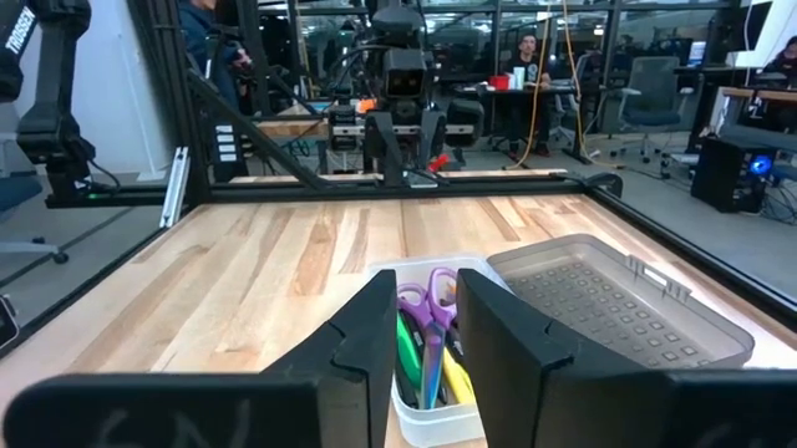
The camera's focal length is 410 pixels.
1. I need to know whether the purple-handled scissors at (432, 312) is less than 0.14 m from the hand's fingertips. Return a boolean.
false
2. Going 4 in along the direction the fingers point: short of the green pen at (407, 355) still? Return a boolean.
true
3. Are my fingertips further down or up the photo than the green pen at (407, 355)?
up
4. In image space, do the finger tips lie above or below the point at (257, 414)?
above
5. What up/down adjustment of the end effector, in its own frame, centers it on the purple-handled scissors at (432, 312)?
0.165 m down
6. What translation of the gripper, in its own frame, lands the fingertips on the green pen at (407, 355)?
0.004 m left / 0.178 m down / 0.198 m forward
